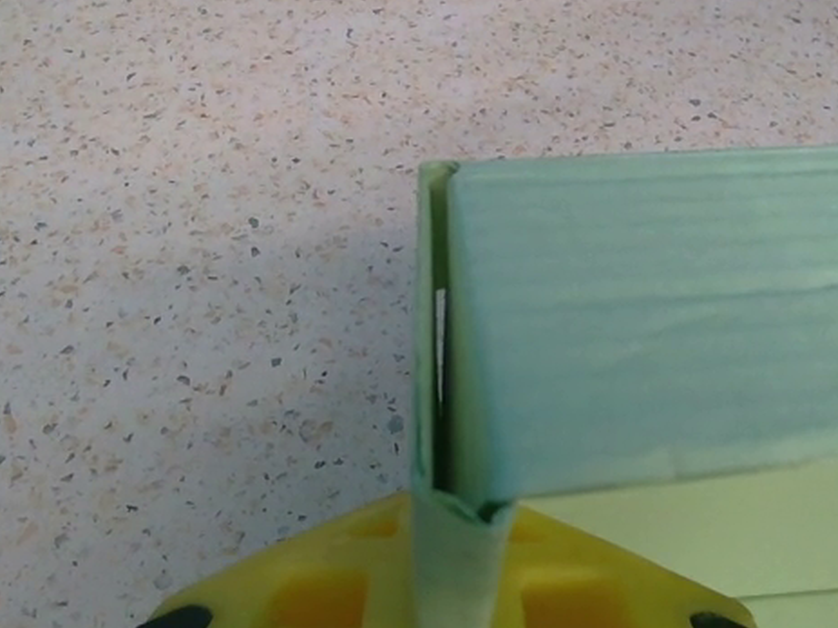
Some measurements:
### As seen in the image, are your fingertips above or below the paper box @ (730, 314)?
below

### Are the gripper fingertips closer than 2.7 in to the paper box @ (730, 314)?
yes

